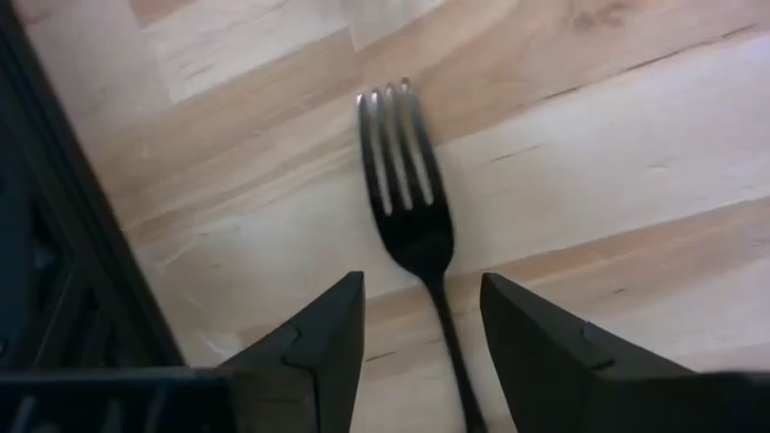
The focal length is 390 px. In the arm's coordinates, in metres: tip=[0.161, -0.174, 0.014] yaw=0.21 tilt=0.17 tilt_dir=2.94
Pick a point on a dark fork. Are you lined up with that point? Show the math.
Dark fork: pixel (410, 209)
Where the gripper would land: (428, 262)
Error right in the image ≈ -0.005 m
Error up in the image ≈ 0.018 m
Image right, in the arm's axes = (cos(yaw), sin(yaw)) = (cos(0.21), sin(0.21)) = (0.978, 0.208)
Image up, in the arm's axes = (-sin(yaw), cos(yaw)) = (-0.208, 0.978)
Move = error right × image right + error up × image up = -0.005 × (0.978, 0.208) + 0.018 × (-0.208, 0.978) = (-0.009, 0.017) m
Target = tip + move = (0.161, -0.174) + (-0.009, 0.017) = (0.152, -0.157) m
Distance to move = √((-0.009)² + 0.017²) = 0.019 m
Lined up (within 0.02 m)? 0.019 < 0.02, so yes
